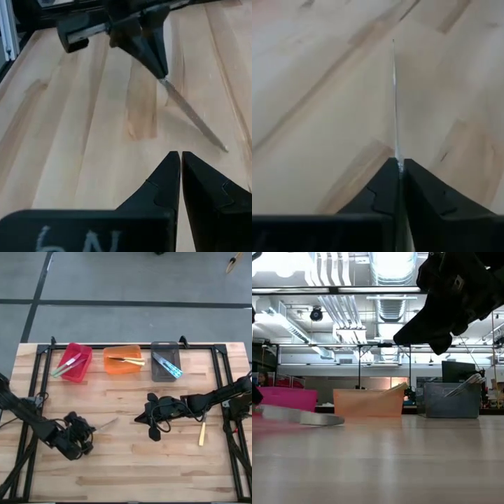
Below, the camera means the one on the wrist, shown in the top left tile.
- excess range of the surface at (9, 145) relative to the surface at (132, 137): 4.6 centimetres
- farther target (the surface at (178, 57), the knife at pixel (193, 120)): The surface at (178, 57)
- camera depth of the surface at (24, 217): 3.8 centimetres
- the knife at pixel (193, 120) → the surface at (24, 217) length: 25.0 centimetres
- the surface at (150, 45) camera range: 27.5 centimetres
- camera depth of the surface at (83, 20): 25.0 centimetres
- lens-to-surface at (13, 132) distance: 33.6 centimetres
